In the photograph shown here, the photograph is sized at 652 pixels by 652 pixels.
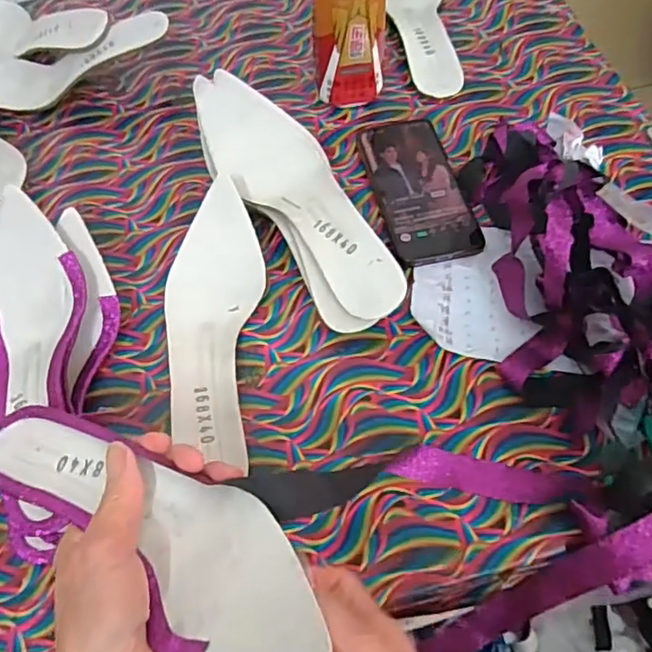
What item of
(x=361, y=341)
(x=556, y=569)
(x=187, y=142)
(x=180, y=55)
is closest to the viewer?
(x=556, y=569)

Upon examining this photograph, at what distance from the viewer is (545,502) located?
40.5 centimetres

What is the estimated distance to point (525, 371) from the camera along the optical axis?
44.0 centimetres

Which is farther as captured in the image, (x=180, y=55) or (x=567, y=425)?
(x=180, y=55)

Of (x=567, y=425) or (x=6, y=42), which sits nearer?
(x=567, y=425)

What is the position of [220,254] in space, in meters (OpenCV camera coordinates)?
(-0.087, -0.059, 0.473)

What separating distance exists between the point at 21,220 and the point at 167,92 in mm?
263

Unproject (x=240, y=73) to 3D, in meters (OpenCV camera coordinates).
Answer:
(-0.096, -0.281, 0.640)

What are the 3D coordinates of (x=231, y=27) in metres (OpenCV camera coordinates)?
(-0.113, -0.354, 0.681)

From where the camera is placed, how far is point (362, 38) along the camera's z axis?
53.8cm

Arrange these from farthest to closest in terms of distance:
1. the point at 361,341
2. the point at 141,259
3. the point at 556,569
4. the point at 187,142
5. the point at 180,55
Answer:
the point at 180,55, the point at 187,142, the point at 141,259, the point at 361,341, the point at 556,569

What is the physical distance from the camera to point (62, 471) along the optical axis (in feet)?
1.05

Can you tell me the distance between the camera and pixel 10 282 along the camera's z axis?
442mm

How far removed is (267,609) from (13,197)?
36.6cm

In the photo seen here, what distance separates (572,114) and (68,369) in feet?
1.76

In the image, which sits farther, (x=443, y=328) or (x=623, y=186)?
(x=623, y=186)

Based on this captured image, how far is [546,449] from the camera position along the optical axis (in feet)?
1.40

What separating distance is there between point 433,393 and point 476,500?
3.27 inches

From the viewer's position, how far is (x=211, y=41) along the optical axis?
26.37 inches

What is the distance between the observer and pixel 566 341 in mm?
456

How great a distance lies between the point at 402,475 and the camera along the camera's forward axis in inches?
16.41

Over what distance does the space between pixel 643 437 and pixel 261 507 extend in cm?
29.1

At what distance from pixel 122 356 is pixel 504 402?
11.84 inches
